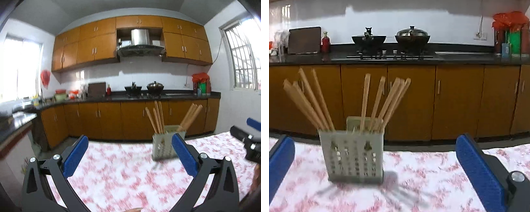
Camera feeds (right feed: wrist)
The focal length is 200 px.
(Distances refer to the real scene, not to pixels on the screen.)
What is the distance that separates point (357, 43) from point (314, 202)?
1545 millimetres

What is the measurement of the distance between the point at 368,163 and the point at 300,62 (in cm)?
143.6

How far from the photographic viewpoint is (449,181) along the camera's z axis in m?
0.446

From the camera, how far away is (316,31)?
190.2 cm

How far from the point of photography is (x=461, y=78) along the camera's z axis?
154.0cm

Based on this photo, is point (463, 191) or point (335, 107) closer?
point (463, 191)

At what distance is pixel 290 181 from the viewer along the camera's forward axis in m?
0.398

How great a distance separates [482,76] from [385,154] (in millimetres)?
1282

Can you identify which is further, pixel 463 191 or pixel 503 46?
pixel 503 46

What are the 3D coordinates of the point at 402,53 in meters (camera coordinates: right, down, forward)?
(0.027, -0.469, 1.691)

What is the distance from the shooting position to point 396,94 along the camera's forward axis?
0.318m

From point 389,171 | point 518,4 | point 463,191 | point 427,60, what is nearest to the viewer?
point 463,191

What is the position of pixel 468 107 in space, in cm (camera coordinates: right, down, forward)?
(59.5, 2.4, 162.2)

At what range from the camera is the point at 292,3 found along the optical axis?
6.027 feet

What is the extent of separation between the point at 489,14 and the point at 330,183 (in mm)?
2229

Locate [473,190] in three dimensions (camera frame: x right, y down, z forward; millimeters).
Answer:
(176, 201, 406)

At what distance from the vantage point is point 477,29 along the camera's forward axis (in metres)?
1.929

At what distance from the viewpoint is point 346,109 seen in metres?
1.632

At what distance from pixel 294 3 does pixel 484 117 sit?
240.3cm

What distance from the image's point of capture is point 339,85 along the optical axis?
156.4 centimetres

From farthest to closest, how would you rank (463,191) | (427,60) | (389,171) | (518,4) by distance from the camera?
(518,4) > (427,60) > (389,171) > (463,191)

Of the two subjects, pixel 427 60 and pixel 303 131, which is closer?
pixel 427 60

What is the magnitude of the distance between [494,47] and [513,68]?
0.586 m
